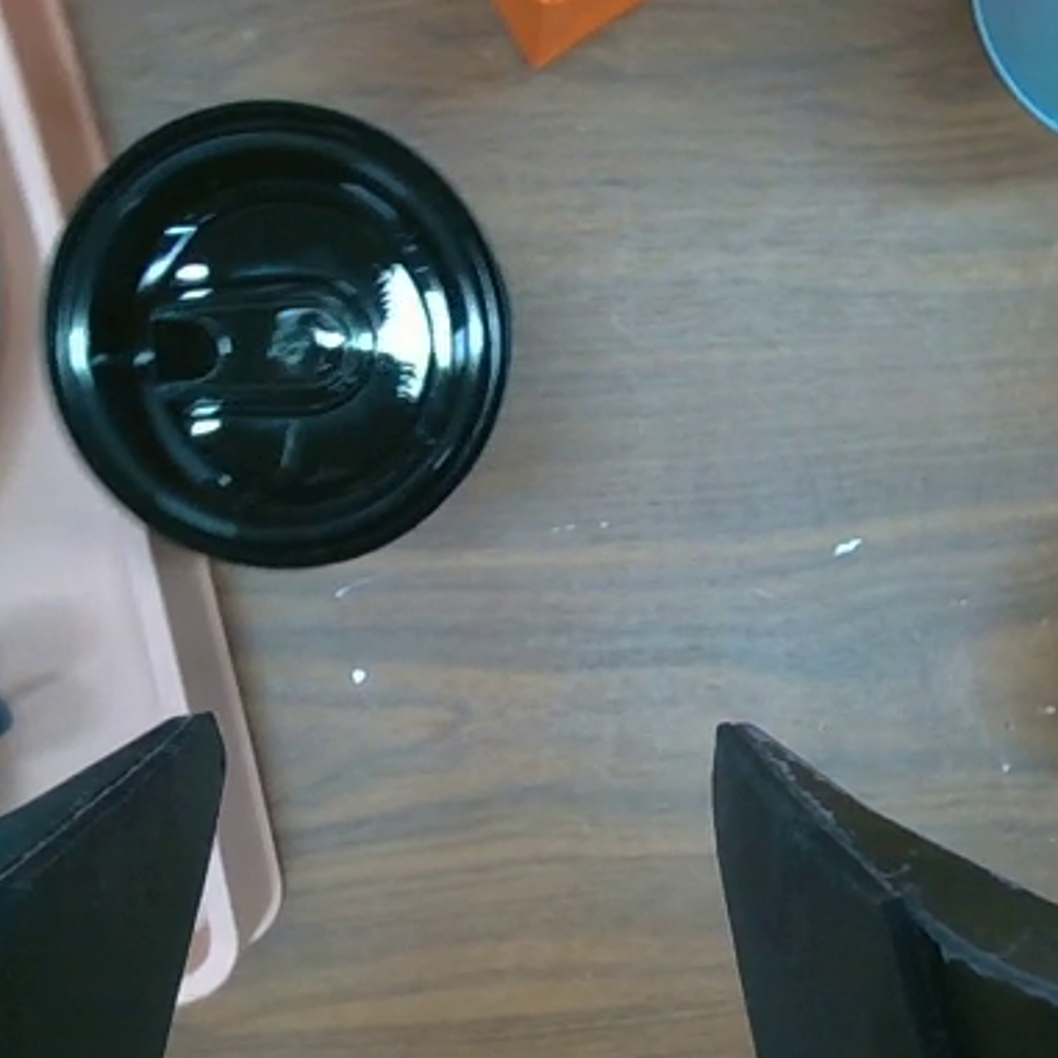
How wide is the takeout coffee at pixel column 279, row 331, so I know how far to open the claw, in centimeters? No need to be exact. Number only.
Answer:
9
